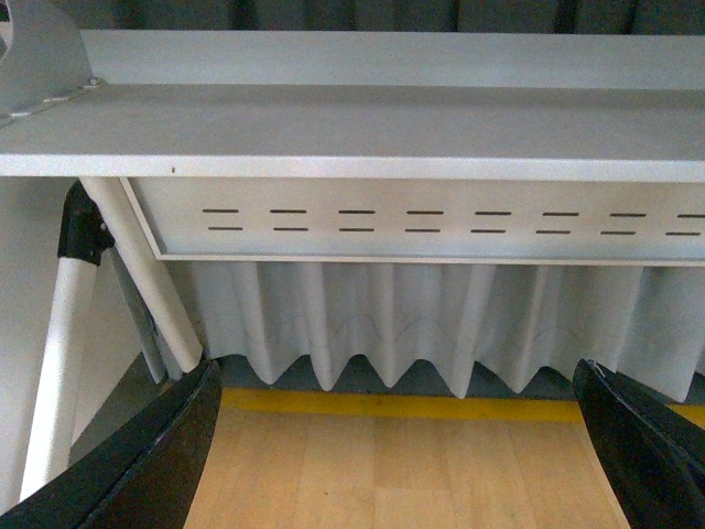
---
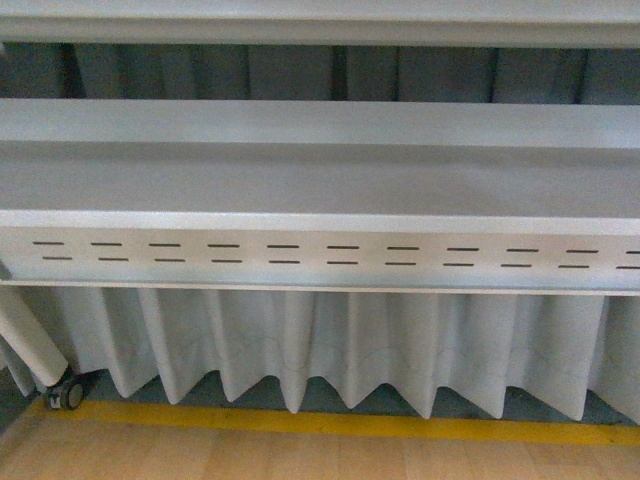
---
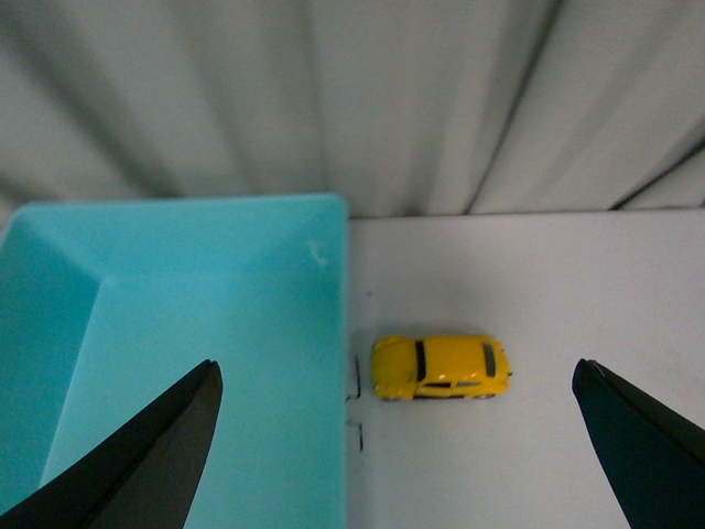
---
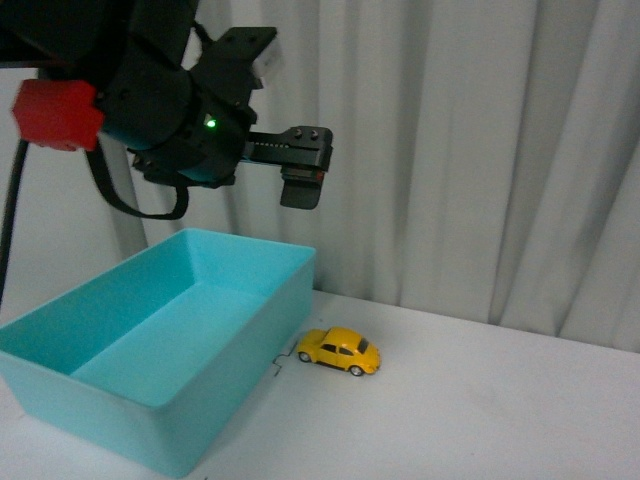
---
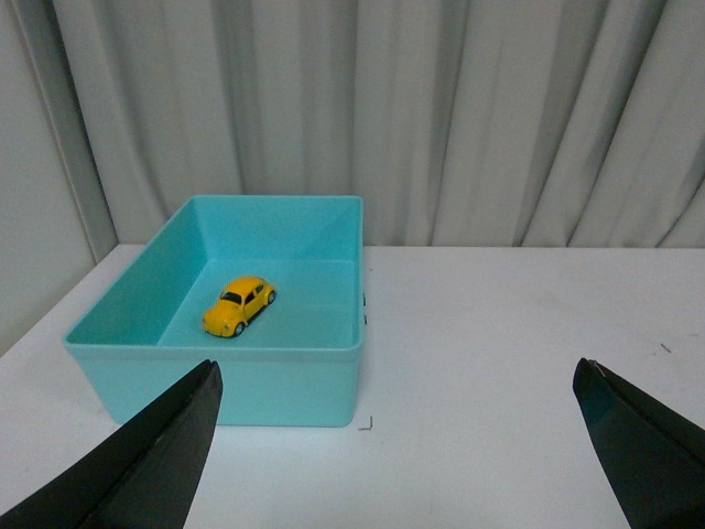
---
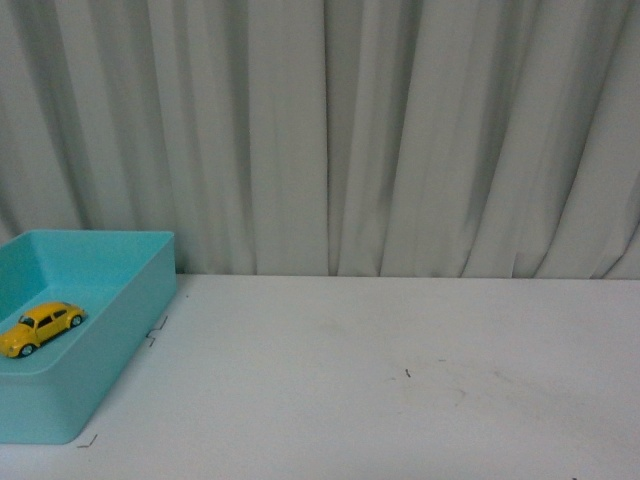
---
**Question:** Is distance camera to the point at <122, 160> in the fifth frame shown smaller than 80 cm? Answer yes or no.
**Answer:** Yes

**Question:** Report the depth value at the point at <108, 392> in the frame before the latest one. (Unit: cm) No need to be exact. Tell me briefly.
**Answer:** Around 37 cm.

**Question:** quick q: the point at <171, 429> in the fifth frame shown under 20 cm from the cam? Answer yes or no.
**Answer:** Yes

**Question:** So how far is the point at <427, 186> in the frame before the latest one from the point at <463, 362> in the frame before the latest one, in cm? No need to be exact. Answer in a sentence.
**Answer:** It's about 25 cm.

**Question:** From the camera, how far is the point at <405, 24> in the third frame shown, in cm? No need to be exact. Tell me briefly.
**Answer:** 23 cm, roughly.

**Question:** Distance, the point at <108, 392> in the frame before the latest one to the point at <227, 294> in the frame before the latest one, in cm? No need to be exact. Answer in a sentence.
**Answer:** The distance is about 16 cm.

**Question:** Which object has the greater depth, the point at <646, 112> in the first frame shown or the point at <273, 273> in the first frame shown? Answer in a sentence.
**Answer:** The point at <273, 273> in the first frame shown is further.

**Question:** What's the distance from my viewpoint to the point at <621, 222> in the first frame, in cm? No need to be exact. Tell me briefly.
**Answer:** About 56 cm.

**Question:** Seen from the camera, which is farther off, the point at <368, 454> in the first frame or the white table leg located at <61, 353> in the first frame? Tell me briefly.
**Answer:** The point at <368, 454> in the first frame.

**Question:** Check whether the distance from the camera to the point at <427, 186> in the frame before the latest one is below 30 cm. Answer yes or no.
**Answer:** No

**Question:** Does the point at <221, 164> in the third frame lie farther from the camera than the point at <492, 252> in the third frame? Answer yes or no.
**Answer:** No

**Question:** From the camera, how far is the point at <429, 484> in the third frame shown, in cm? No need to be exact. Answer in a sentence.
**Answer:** I'd estimate 31 cm.

